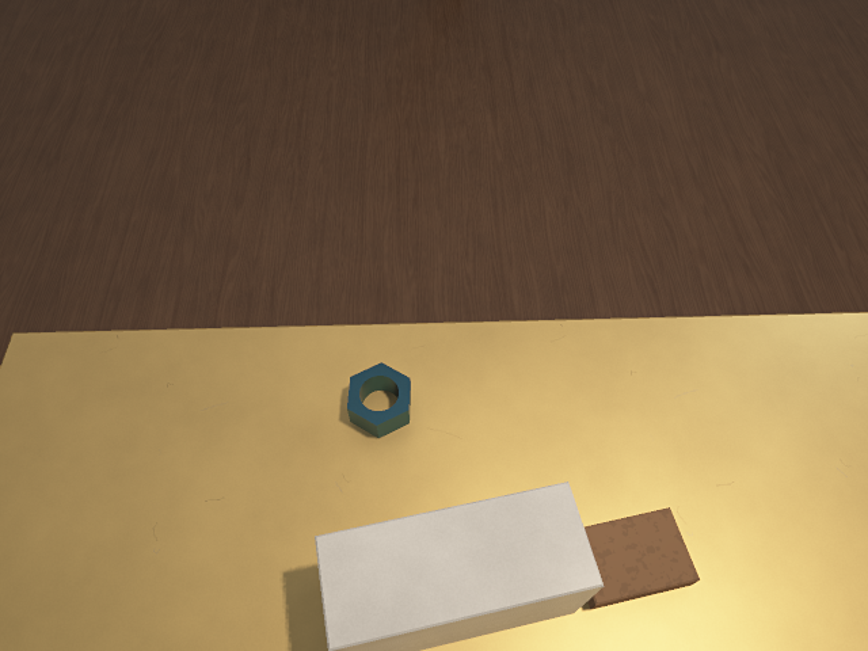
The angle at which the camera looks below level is 57 deg.
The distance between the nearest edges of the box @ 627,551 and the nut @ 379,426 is 9.8 cm.
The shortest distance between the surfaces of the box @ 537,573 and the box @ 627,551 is 0.8 cm.
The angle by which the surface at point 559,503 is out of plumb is 90 deg.
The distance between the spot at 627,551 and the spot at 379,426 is 13.3 cm.
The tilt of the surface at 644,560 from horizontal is 0 deg.
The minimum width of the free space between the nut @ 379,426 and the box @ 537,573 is 6.2 cm.
